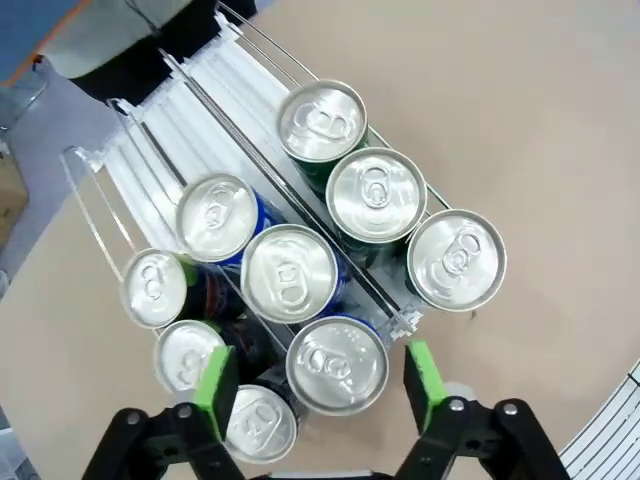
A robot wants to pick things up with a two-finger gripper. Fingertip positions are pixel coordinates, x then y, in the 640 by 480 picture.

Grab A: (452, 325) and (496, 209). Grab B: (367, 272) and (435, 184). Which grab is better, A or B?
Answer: B

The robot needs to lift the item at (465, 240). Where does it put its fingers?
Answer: [[284, 181], [429, 184]]

